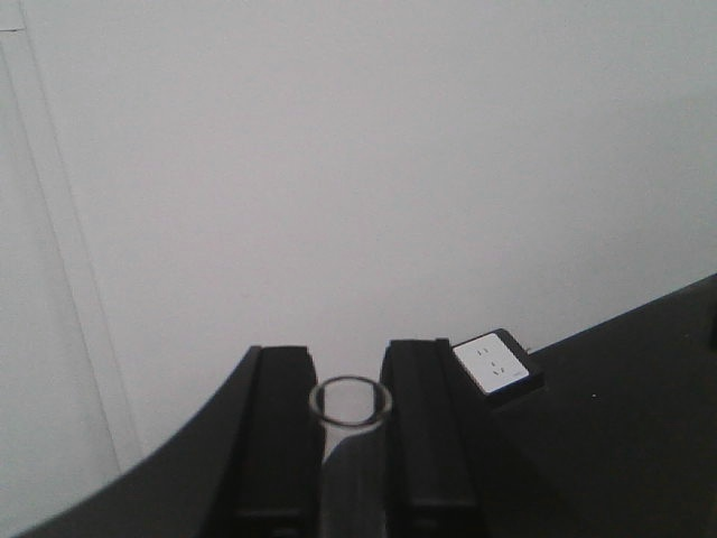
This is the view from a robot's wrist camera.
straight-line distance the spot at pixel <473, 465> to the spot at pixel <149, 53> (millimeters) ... 604
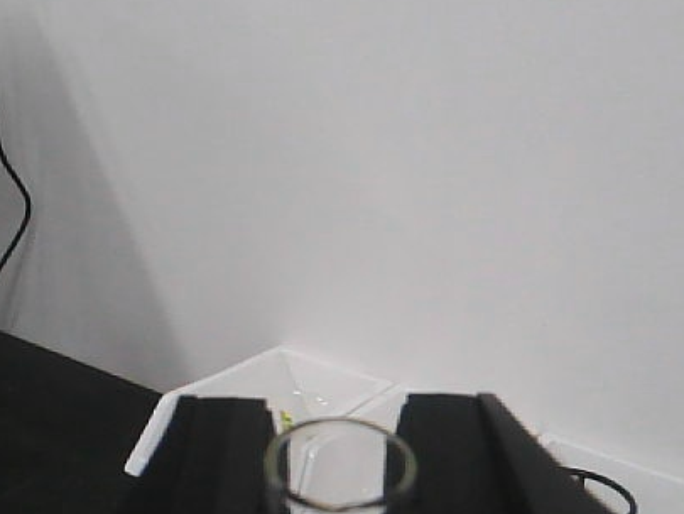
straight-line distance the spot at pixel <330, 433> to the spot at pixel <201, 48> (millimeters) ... 894
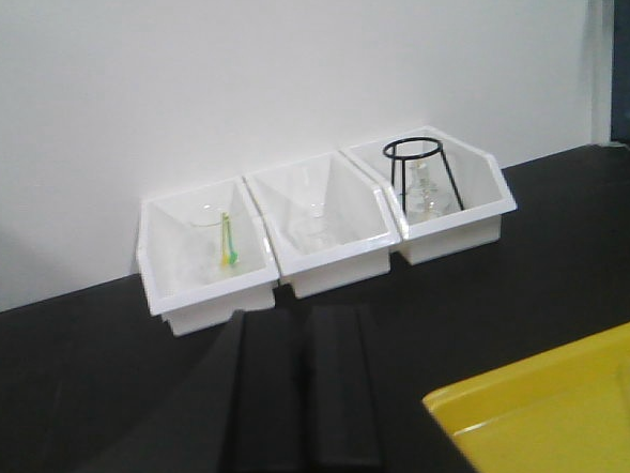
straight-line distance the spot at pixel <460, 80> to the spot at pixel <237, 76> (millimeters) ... 355
